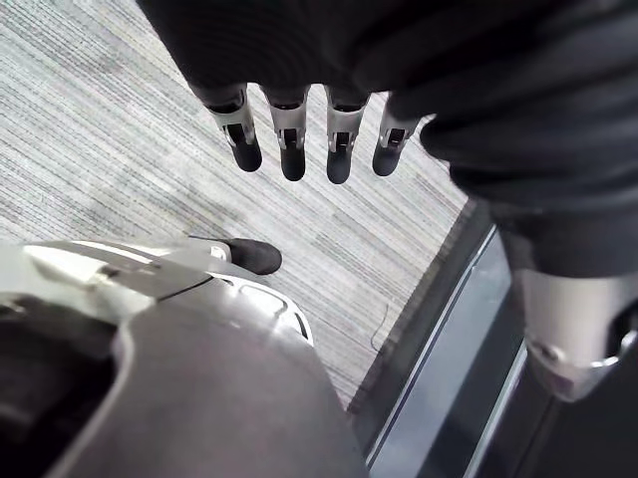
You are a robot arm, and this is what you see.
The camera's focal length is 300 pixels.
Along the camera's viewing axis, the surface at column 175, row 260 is 196 mm out.
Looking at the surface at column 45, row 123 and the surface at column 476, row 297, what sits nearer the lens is the surface at column 45, row 123.
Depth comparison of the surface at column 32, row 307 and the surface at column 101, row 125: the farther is the surface at column 101, row 125.
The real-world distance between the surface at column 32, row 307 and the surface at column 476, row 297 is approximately 666 mm.
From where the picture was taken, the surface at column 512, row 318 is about 659 mm away.
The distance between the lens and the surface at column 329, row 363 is 630 mm.
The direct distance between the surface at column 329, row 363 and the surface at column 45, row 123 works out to 650 mm.
